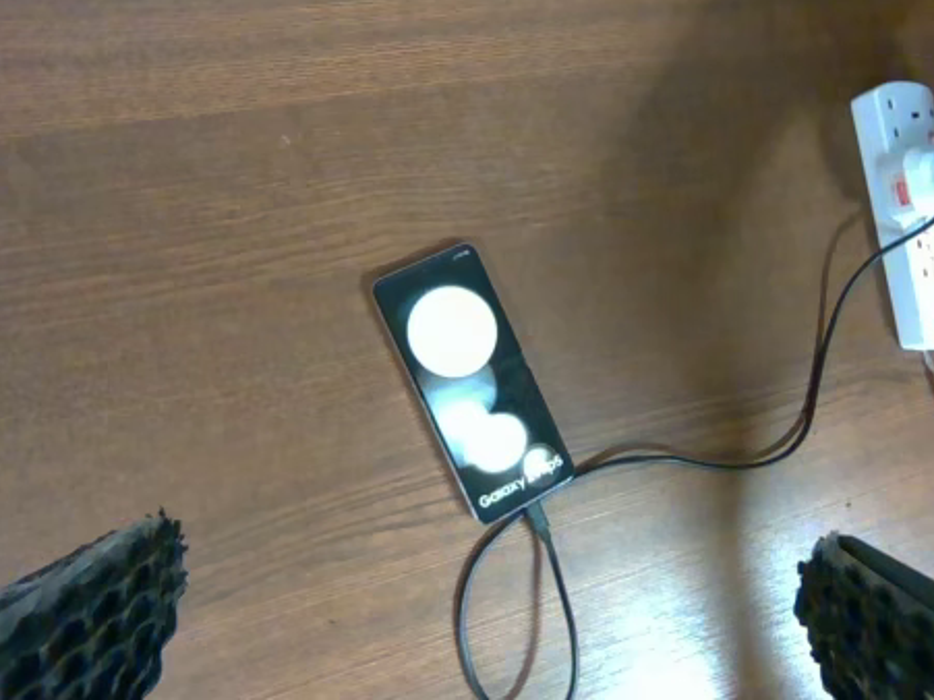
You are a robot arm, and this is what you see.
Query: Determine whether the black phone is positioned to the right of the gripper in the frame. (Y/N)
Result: N
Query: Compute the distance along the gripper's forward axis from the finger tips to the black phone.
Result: 11.8 in
